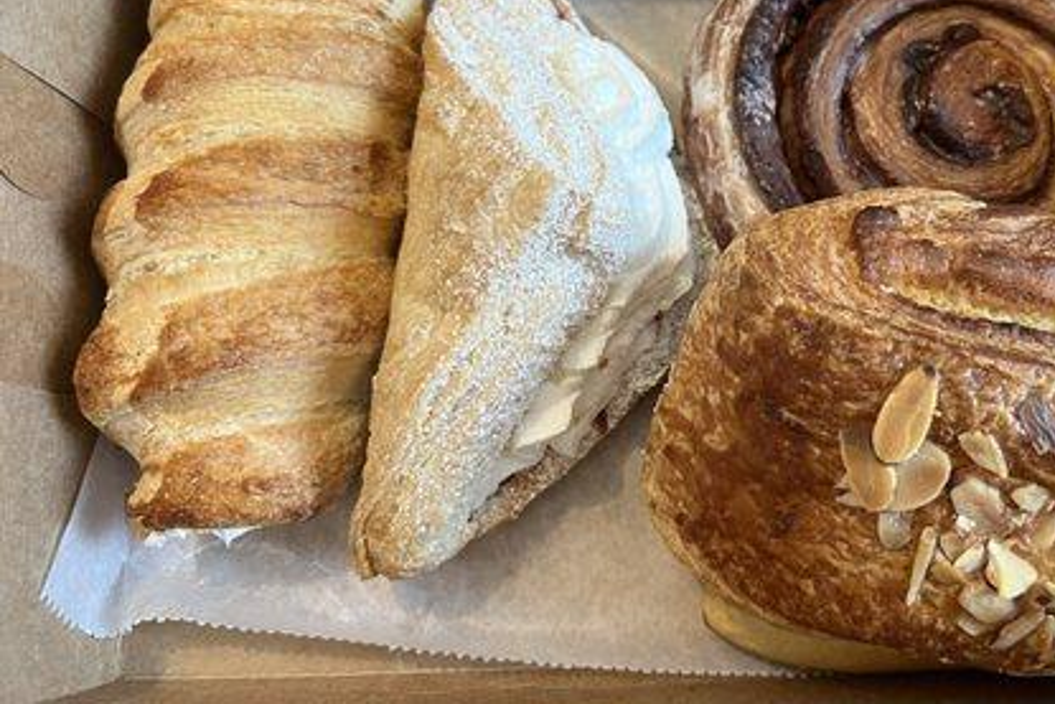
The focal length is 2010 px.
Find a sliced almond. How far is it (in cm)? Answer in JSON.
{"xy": [906, 415], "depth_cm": 36.0}
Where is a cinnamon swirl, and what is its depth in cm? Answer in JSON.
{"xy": [924, 74], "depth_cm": 43.6}
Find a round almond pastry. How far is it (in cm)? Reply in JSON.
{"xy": [959, 438], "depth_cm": 36.1}
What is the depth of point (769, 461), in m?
0.372
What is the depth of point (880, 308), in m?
0.365
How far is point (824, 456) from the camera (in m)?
0.368
